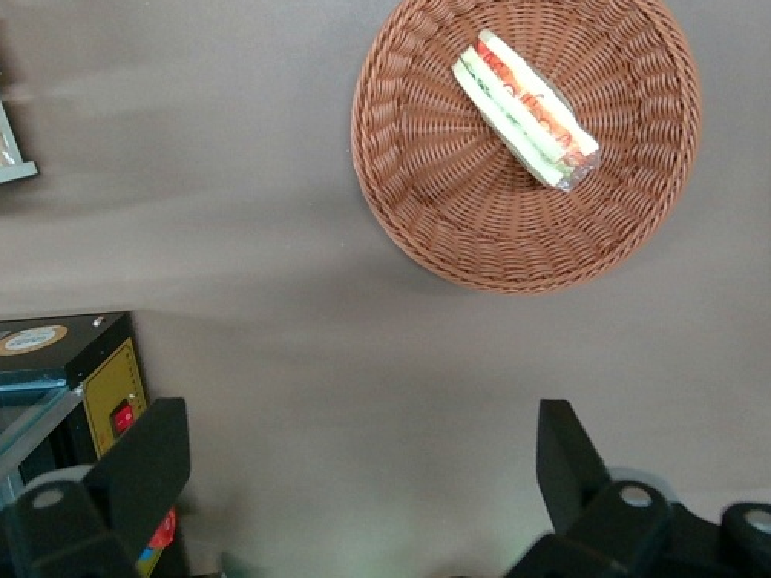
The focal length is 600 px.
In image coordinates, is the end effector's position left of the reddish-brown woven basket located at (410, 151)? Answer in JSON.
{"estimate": true}
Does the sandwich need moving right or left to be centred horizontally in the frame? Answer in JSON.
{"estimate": "left"}
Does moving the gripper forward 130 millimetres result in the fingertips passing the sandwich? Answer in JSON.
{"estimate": false}
